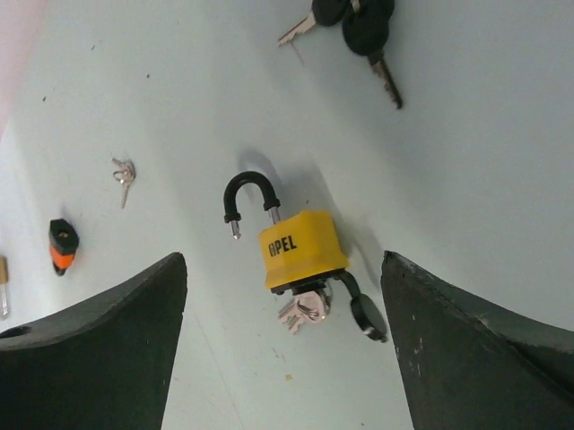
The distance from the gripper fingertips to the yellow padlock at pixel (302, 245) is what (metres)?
0.051

